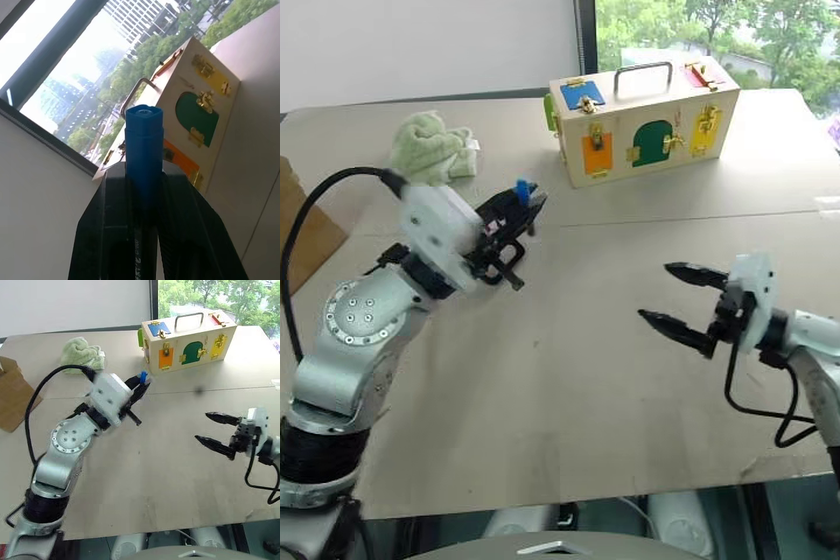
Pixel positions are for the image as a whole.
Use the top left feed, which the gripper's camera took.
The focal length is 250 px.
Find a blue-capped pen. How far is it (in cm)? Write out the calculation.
Position in the image: (144, 150)
Endpoints: (144, 104), (144, 209)
Apparent size = 209 - 104 = 105 px
True size ~ 3.4 cm
Depth = focal length * true size / apparent size = 250 * 3.4 / 105 = 8.1 cm
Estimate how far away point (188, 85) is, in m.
0.371
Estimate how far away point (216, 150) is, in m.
0.364
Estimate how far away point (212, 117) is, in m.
0.379
